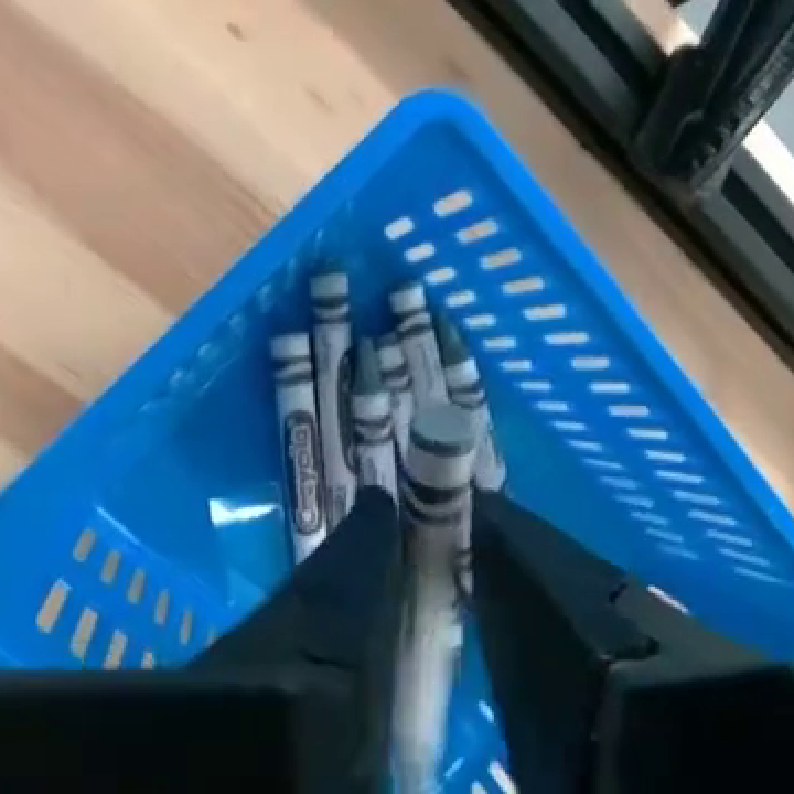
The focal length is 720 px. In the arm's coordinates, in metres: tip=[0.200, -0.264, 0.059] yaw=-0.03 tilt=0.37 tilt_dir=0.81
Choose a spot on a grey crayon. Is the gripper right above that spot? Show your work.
Grey crayon: pixel (431, 519)
Going straight down, the gripper lands at: (367, 459)
Gap right in the picture ≈ -0.007 m (as if seen from straight overhead; perspective puts the point's pixel right of the landing spot)
Gap up in the picture ≈ 0.004 m
Picture right, in the arm's axes = (cos(yaw), sin(yaw)) = (cos(-0.03), sin(-0.03)) = (1.000, -0.030)
Picture up, in the arm's axes = (-sin(yaw), cos(yaw)) = (0.030, 1.000)
Move = gap right * picture right + gap up * picture up = -0.007 * (1.000, -0.030) + 0.004 * (0.030, 1.000) = (-0.007, 0.004) m
Target = tip + move = (0.200, -0.264) + (-0.007, 0.004) = (0.193, -0.260) m
Length of the move = sqrt((-0.007)^2 + 0.004^2) = 0.008 m
Lined up (within 0.02 m)? 0.008 < 0.02, so yes
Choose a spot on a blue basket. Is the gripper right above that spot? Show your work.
Blue basket: pixel (607, 398)
Going straight down, the gripper lands at: (367, 459)
Gap right in the picture ≈ 0.048 m
Gap up in the picture ≈ 0.014 m
Picture right, in the arm's axes = (cos(yaw), sin(yaw)) = (cos(-0.03), sin(-0.03)) = (1.000, -0.030)
Picture up, in the arm's axes = (-sin(yaw), cos(yaw)) = (0.030, 1.000)
Move = gap right * picture right + gap up * picture up = 0.048 * (1.000, -0.030) + 0.014 * (0.030, 1.000) = (0.048, 0.013) m
Target = tip + move = (0.200, -0.264) + (0.048, 0.013) = (0.248, -0.251) m
Length of the move = sqrt(0.048^2 + 0.013^2) = 0.050 m
Lined up (within 0.02 m)? 0.050 >= 0.02, so no
